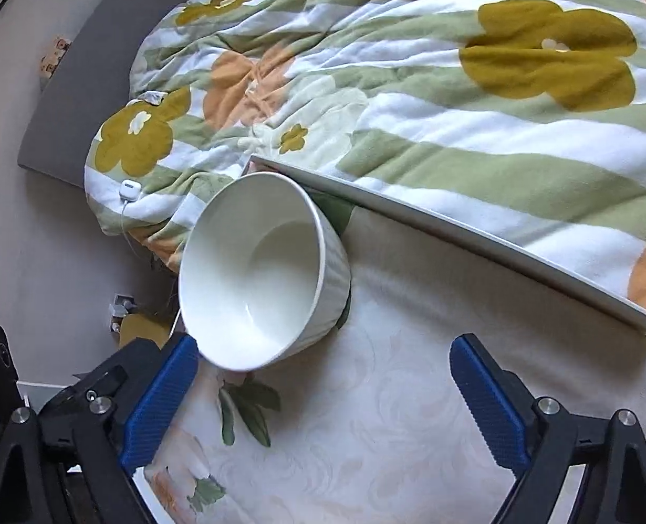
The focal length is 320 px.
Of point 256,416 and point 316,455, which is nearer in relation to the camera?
point 316,455

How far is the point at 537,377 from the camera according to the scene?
0.12 meters

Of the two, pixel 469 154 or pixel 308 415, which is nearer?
pixel 308 415

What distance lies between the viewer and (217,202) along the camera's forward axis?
0.643 ft

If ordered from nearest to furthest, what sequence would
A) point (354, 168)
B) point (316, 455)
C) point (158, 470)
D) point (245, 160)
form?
point (316, 455)
point (158, 470)
point (354, 168)
point (245, 160)

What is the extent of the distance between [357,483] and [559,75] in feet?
1.54

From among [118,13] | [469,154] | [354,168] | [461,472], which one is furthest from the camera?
[118,13]

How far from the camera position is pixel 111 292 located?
1.09m

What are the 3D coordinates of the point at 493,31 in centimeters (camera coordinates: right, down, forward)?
(24.5, -32.6, 32.3)

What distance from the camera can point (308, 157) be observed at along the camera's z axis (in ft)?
1.58

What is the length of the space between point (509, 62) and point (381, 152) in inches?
8.92

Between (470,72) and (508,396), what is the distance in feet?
1.39

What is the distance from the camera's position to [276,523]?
180 millimetres

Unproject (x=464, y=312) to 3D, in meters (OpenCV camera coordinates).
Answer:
(0.070, 0.026, 0.149)

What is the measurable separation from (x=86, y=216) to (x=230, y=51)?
78.5cm

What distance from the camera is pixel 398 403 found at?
15.9 centimetres

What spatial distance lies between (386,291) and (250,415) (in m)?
0.13

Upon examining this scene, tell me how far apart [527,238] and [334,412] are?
0.25 meters

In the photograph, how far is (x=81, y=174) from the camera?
77.5 cm

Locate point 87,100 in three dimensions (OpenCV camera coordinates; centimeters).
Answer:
(-73.1, -49.2, 70.8)

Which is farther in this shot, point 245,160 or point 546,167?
point 245,160

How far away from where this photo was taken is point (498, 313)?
0.451 ft

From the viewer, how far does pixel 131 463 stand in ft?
0.18
